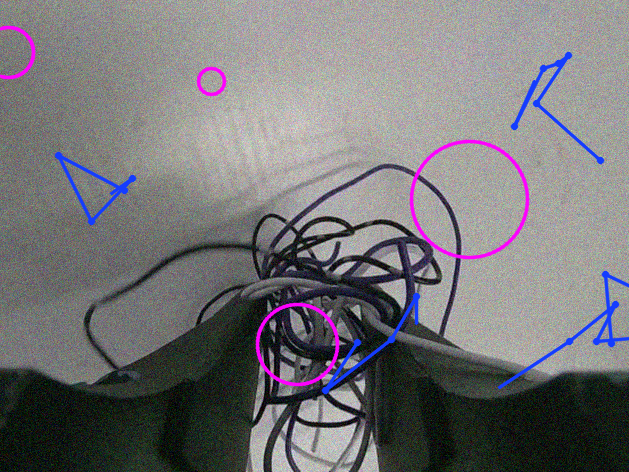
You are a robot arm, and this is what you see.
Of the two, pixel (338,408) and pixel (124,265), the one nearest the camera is pixel (124,265).
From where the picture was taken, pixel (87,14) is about 13.3 cm away.
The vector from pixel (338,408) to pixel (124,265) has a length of 10.7 cm.
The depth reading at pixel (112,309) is 15.0 cm.
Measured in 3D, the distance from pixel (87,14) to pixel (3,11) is 2.1 cm.
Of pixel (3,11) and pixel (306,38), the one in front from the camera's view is pixel (3,11).
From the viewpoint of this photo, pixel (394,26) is 17.4 cm away.
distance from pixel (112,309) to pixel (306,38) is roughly 11.7 cm
